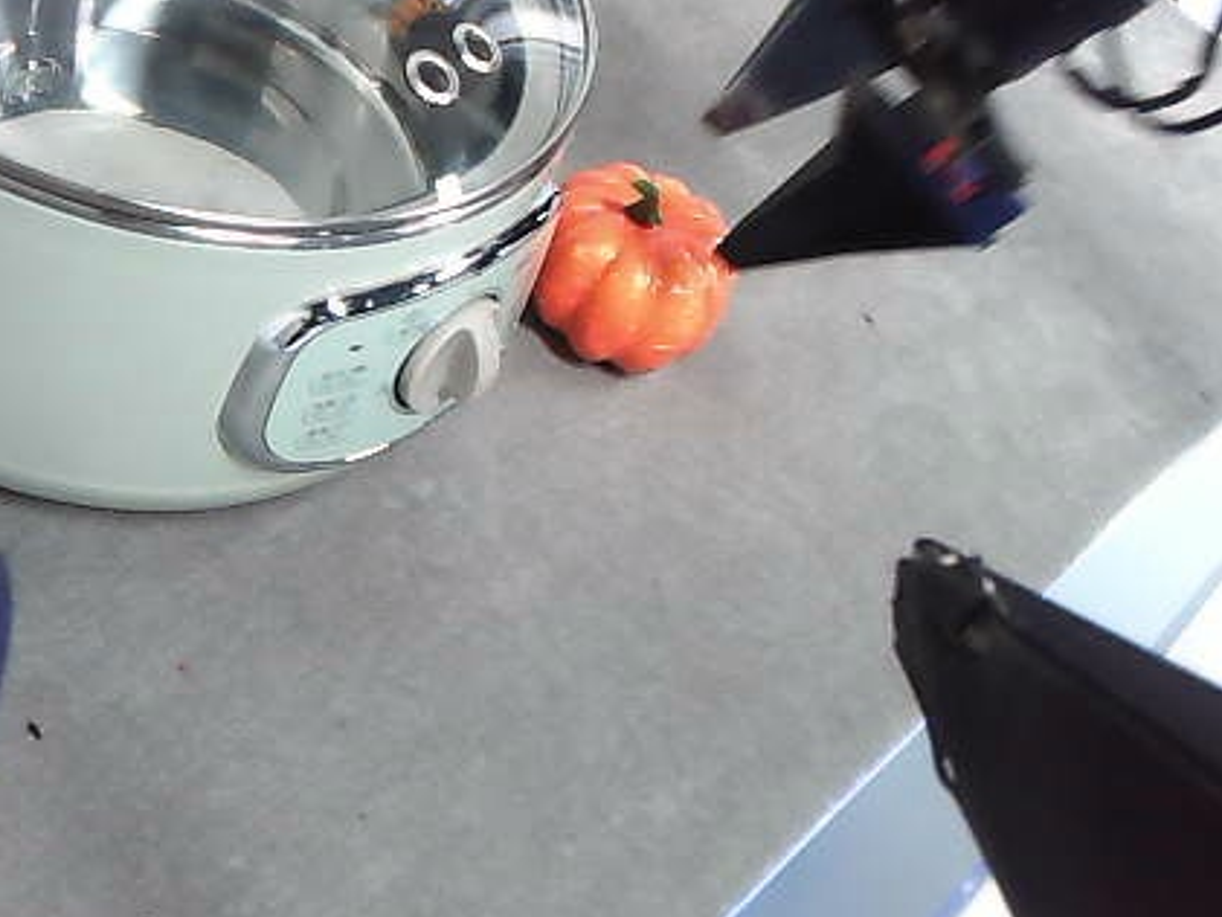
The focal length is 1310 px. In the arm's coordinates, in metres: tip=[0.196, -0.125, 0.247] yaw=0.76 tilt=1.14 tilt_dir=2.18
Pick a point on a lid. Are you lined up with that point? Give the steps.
Lid: at (184, 39)
Spot straight below the gripper: below the image
Offset right in the image ≈ -0.046 m
Offset up in the image ≈ 0.344 m
Image right, in the arm's axes = (cos(yaw), sin(yaw)) = (cos(0.76), sin(0.76)) = (0.725, 0.689)
Image up, in the arm's axes = (-sin(yaw), cos(yaw)) = (-0.689, 0.725)
Move = offset right × image right + offset up × image up = -0.046 × (0.725, 0.689) + 0.344 × (-0.689, 0.725) = (-0.270, 0.218) m
Target = tip + move = (0.196, -0.125) + (-0.270, 0.218) = (-0.074, 0.093) m
Length of the move = √((-0.270)² + 0.218²) = 0.347 m
Lined up (within 0.02 m)? 0.347 ≥ 0.02, so no
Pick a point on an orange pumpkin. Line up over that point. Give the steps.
Orange pumpkin: at (634, 285)
Spot straight below the gripper: below the image
Offset right in the image ≈ 0.132 m
Offset up in the image ≈ 0.274 m
Image right, in the arm's axes = (cos(yaw), sin(yaw)) = (cos(0.76), sin(0.76)) = (0.725, 0.689)
Image up, in the arm's axes = (-sin(yaw), cos(yaw)) = (-0.689, 0.725)
Move = offset right × image right + offset up × image up = 0.132 × (0.725, 0.689) + 0.274 × (-0.689, 0.725) = (-0.093, 0.290) m
Target = tip + move = (0.196, -0.125) + (-0.093, 0.290) = (0.103, 0.165) m
Length of the move = √((-0.093)² + 0.290²) = 0.305 m
Lined up already (within 0.02 m)? 0.305 ≥ 0.02, so no
